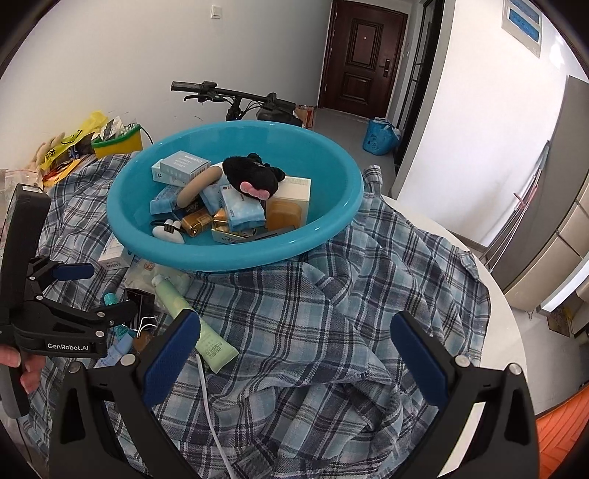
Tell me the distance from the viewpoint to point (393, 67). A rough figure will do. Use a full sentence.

Point (393, 67) is at a depth of 254 centimetres.

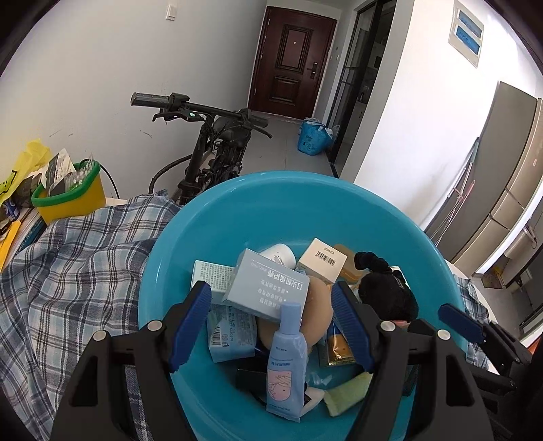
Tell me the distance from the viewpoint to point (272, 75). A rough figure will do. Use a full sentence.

Point (272, 75) is at a depth of 299 centimetres.

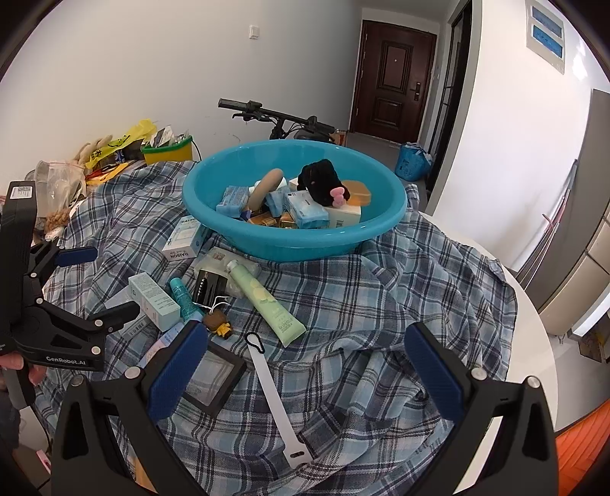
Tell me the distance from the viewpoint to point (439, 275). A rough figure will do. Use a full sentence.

Point (439, 275) is at a depth of 30 centimetres.

